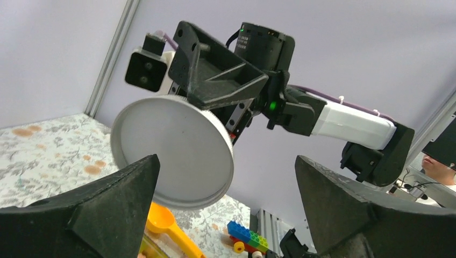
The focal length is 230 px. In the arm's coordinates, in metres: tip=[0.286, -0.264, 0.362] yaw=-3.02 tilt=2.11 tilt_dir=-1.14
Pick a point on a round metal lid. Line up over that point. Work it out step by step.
Round metal lid: pixel (162, 127)
Where the gripper would land: (223, 164)
Error right in the image ~ -0.046 m
Error up in the image ~ 0.008 m
Image right, in the arm's axes = (cos(yaw), sin(yaw)) = (cos(-3.02), sin(-3.02)) = (-0.993, -0.121)
Image up, in the arm's axes = (-sin(yaw), cos(yaw)) = (0.121, -0.993)
Move = error right * image right + error up * image up = -0.046 * (-0.993, -0.121) + 0.008 * (0.121, -0.993) = (0.047, -0.002) m
Target = tip + move = (0.286, -0.264) + (0.047, -0.002) = (0.333, -0.266) m
Distance to move = sqrt(0.047**2 + (-0.002)**2) = 0.047 m
Lined up before the move (within 0.02 m)? 0.047 >= 0.02, so no
